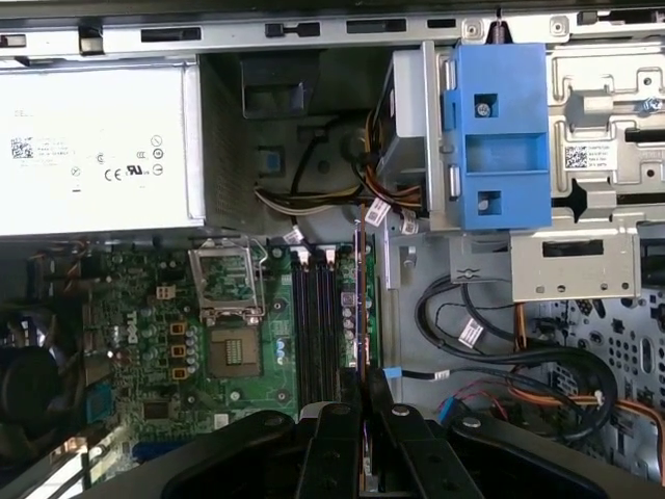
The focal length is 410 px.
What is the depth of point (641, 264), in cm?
22.2
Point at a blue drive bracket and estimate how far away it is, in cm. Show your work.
Location: (497, 134)
Opposite edges: (492, 43), (499, 228)
Apparent size = sqrt((499 - 492)^2 + (228 - 43)^2) = 185 px
True size ≈ 8.2 cm
Depth = focal length * true size / apparent size = 410 * 8.2 / 185 = 18.2 cm
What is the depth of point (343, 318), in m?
0.33
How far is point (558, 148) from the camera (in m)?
0.19
